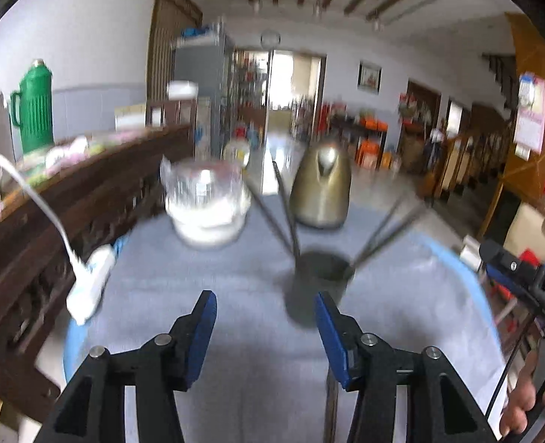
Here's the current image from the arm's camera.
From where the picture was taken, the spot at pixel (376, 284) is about 416 mm away.
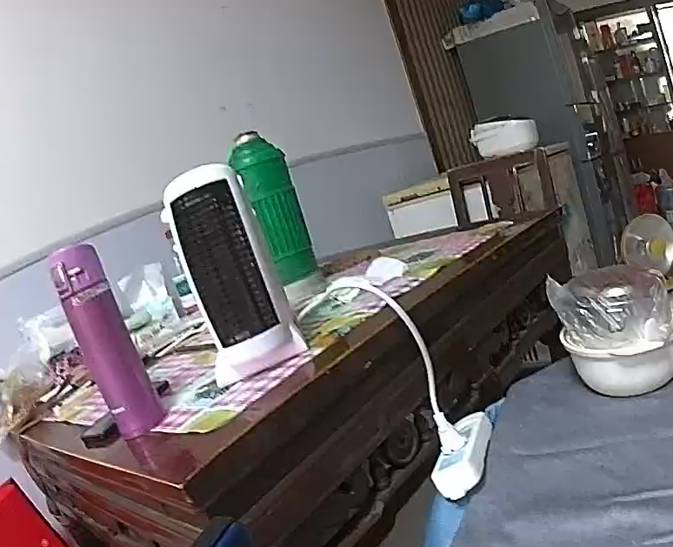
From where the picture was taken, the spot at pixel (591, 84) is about 3602 mm away.
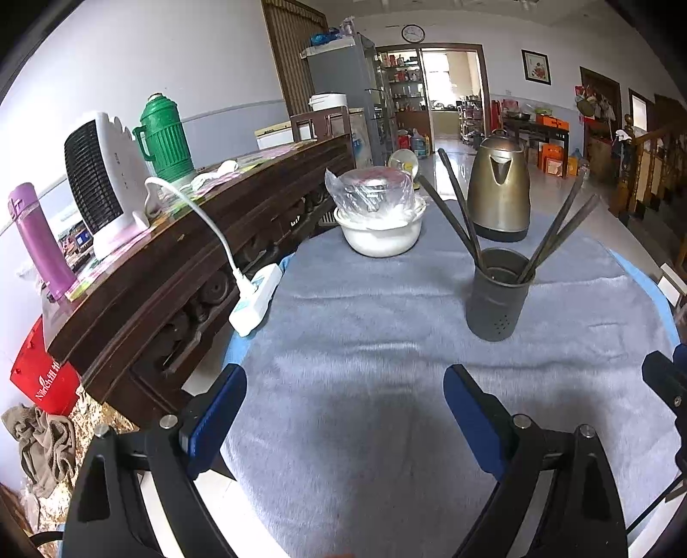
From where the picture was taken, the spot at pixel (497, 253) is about 304 mm away.
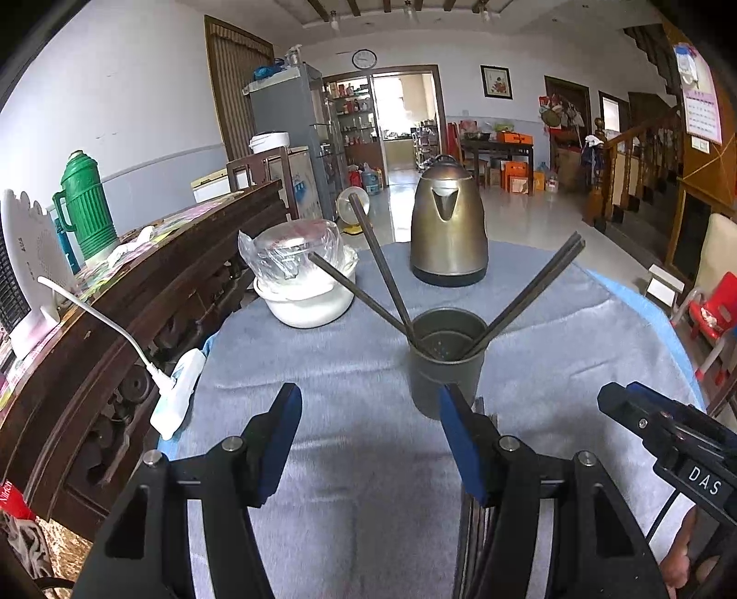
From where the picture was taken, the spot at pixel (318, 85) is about 2378 mm away.
